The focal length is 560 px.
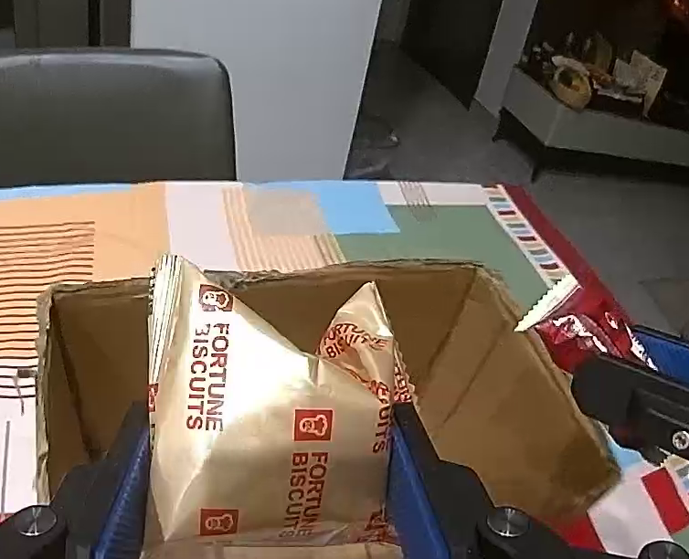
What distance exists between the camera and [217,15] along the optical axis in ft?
3.807

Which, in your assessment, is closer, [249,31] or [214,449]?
[214,449]

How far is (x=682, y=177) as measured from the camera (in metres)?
2.887

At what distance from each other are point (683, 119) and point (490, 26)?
1148mm

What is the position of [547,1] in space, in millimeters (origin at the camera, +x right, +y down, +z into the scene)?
(949, -1228, 2190)

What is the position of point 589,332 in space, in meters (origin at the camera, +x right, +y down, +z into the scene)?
(0.072, 0.015, 0.152)

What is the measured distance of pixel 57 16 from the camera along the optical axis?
3.858ft

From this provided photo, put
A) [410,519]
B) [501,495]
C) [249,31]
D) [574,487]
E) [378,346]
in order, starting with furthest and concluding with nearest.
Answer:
[249,31], [501,495], [574,487], [378,346], [410,519]

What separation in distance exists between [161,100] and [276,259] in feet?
0.782

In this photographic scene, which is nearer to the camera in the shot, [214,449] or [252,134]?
[214,449]

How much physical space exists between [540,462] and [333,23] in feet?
4.017

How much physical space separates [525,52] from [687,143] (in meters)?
1.044

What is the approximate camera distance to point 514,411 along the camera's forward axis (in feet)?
0.950

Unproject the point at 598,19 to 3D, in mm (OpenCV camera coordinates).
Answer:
(1240, -1203, 2262)

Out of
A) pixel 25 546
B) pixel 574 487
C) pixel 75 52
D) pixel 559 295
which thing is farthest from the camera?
pixel 75 52

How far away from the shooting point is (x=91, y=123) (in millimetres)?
559

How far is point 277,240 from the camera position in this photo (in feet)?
1.734

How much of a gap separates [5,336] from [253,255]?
0.231m

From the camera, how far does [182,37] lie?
1.167m

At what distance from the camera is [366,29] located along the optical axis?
51.11 inches

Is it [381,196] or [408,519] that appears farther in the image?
[381,196]

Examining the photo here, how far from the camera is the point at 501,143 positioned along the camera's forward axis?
2574mm

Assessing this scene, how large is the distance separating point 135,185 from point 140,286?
341 millimetres
